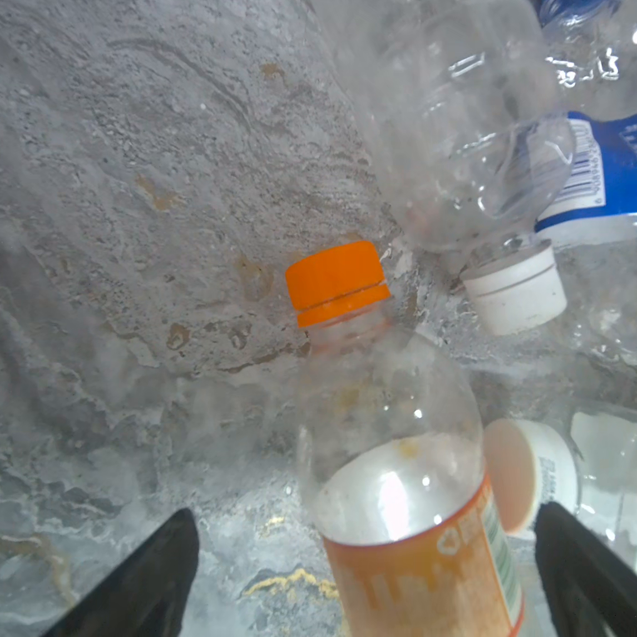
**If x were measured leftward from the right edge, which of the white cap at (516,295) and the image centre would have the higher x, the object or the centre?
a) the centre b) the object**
a

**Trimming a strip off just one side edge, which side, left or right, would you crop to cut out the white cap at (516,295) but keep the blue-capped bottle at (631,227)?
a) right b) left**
b

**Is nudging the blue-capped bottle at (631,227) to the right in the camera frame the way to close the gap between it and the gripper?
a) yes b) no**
b

